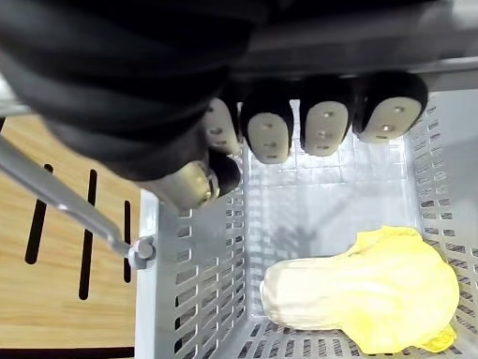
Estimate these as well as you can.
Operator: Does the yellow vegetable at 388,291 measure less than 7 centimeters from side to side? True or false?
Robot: false
